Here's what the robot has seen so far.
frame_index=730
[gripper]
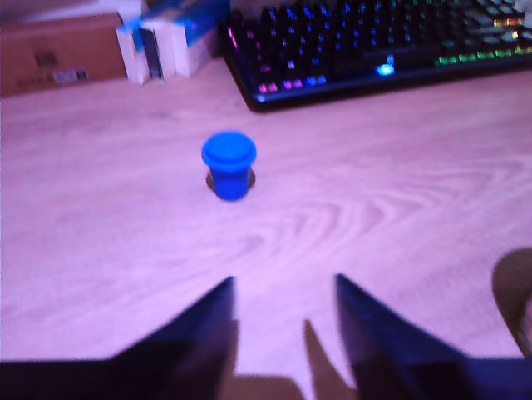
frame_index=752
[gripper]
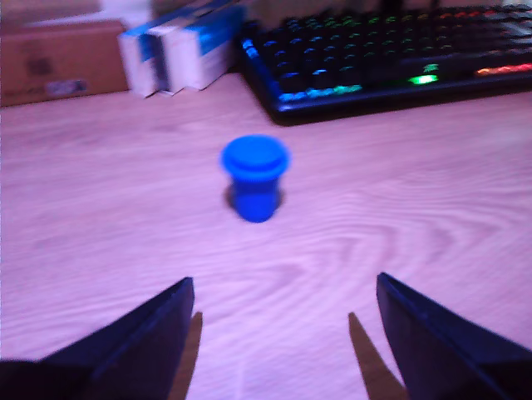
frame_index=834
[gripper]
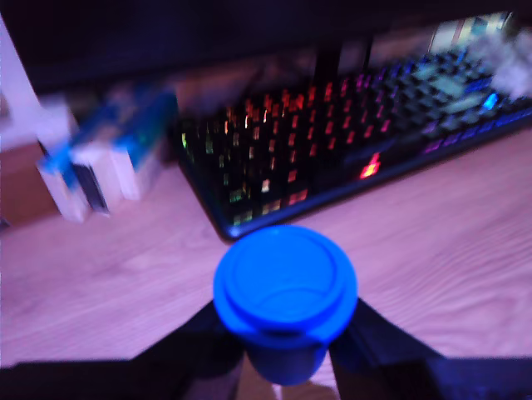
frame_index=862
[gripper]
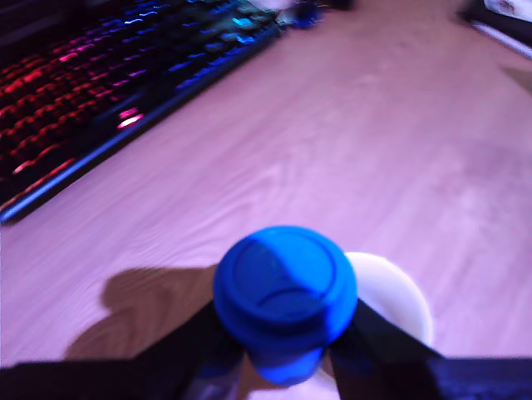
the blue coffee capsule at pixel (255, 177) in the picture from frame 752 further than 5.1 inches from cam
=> Yes.
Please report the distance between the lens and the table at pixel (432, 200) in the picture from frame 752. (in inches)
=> It's 9.2 inches away.
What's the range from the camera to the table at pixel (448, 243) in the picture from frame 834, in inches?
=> That's 11.5 inches.
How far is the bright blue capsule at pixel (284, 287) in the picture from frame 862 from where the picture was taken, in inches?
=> It's roughly 3.5 inches from the lens.
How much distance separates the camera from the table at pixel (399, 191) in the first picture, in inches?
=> Depth: 11.1 inches.
